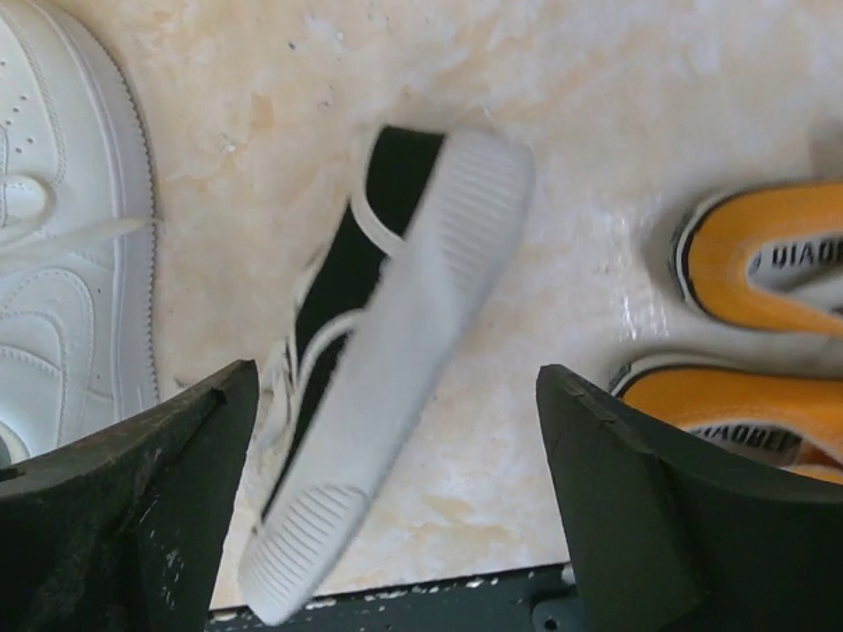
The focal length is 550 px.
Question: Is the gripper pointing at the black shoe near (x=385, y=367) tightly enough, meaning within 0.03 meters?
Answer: No.

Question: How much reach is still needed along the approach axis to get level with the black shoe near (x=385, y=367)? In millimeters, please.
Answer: About 34 millimeters.

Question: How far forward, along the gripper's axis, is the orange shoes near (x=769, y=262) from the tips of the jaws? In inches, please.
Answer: About 3.5 inches.

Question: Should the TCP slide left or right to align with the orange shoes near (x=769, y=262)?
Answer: Right.

